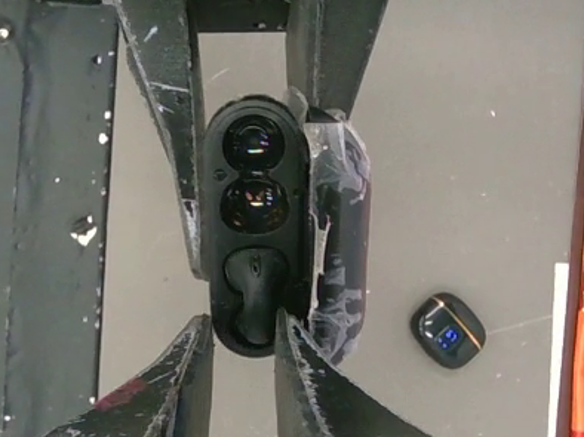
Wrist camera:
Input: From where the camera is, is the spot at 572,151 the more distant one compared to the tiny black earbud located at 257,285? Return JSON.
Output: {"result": true}
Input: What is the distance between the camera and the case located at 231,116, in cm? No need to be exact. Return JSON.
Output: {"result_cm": 14}
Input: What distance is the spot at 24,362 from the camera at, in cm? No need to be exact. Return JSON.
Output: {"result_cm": 39}
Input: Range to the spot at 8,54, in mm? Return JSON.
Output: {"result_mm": 399}
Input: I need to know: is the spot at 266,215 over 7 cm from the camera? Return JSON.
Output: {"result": true}
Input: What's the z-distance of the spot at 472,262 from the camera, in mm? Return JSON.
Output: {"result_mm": 448}
